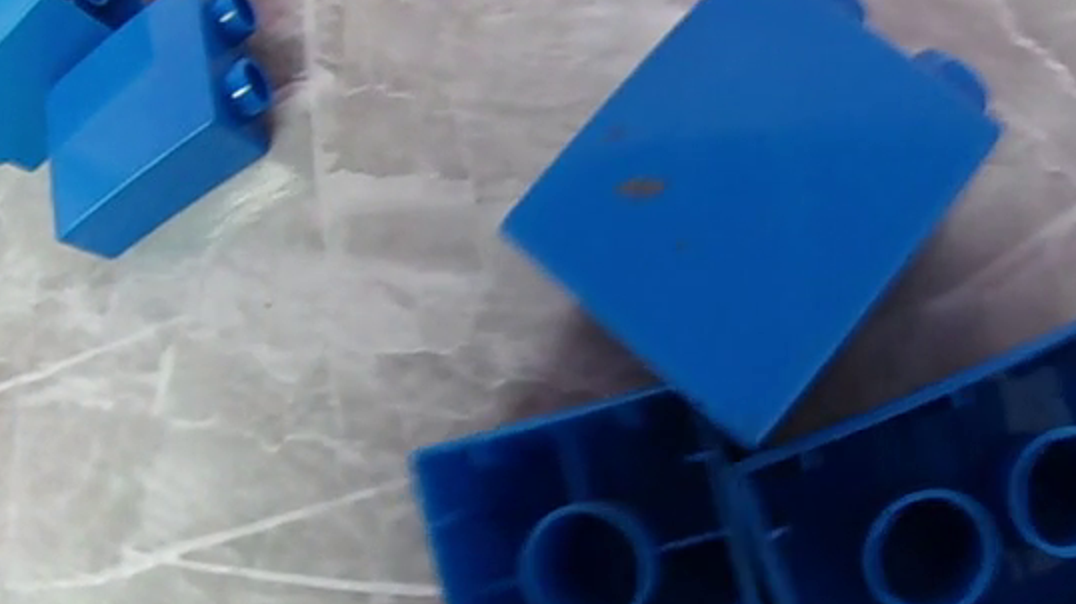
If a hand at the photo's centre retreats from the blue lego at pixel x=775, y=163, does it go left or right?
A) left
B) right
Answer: A
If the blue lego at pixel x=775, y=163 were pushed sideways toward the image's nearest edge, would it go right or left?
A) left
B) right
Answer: B
